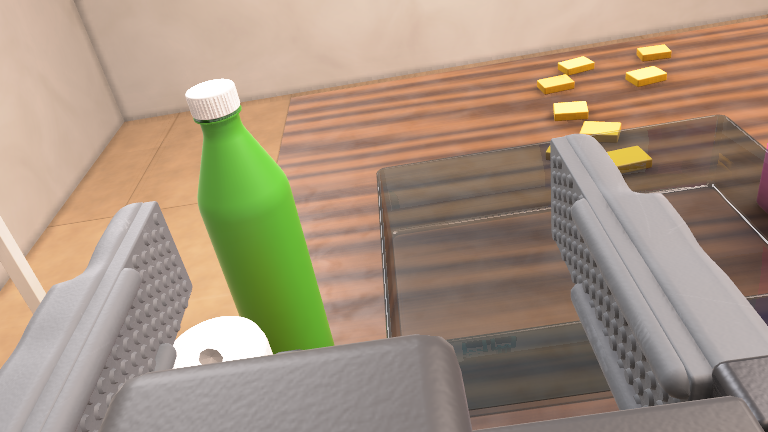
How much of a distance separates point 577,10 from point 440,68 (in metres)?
0.723

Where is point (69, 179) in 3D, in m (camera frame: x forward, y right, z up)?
(2.700, -1.350, 0.157)

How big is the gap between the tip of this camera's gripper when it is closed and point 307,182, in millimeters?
733

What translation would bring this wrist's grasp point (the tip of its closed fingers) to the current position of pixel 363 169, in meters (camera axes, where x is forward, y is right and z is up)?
(0.730, -0.023, 0.066)

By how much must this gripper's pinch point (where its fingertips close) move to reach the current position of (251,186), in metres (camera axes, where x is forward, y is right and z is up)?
(0.287, -0.088, 0.021)

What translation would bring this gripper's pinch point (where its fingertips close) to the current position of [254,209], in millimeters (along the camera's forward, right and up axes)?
(290, -86, 5)

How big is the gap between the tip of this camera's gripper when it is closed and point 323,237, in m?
0.607

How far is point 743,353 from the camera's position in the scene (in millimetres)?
87

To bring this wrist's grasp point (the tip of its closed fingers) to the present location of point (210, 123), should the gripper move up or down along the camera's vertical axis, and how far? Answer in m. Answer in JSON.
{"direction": "up", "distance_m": 0.063}

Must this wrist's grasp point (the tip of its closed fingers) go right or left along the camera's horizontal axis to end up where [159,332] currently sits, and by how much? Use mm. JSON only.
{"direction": "left", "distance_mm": 45}

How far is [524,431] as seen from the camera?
0.233 feet

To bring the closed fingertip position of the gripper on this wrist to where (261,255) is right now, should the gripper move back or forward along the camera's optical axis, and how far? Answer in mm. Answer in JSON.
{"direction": "forward", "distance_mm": 309}

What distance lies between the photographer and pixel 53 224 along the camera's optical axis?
98.19 inches

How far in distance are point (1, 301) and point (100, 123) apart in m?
1.210

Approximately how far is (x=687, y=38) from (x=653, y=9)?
228.3cm

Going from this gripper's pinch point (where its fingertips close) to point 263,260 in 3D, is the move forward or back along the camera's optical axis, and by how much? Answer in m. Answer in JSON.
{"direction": "forward", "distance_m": 0.311}

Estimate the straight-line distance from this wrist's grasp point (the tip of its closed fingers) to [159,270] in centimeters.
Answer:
4.9

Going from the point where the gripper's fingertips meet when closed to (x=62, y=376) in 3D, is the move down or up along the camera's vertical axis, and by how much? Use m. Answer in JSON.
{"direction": "down", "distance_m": 0.027}

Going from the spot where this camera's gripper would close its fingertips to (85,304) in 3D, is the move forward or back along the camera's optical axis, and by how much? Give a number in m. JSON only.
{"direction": "back", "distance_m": 0.038}

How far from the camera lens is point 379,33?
3.123m
